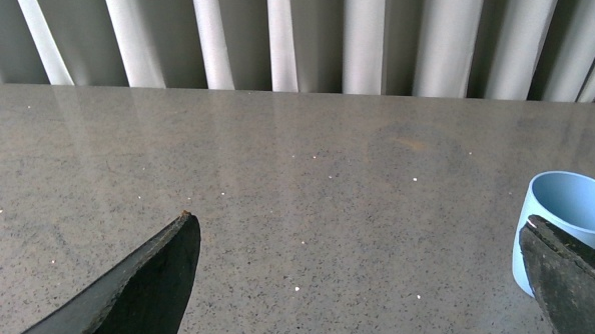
Question: Is the blue cup less than 20 cm from where the fingers end?
Answer: No.

